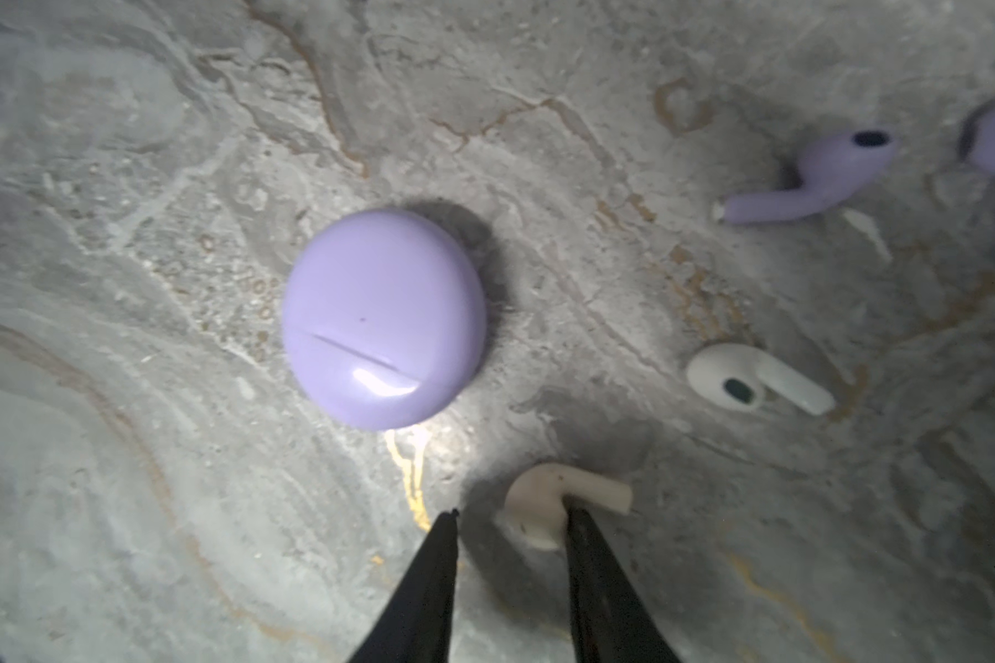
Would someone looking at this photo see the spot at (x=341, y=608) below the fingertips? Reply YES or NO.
YES.
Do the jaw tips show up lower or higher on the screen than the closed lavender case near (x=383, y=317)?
In the frame, the jaw tips appear lower than the closed lavender case near (x=383, y=317).
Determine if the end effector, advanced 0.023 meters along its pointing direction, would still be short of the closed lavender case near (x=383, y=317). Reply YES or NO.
NO
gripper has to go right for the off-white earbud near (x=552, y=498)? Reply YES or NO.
YES
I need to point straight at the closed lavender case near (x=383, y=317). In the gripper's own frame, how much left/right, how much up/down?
It's 27 millimeters left and 51 millimeters up.
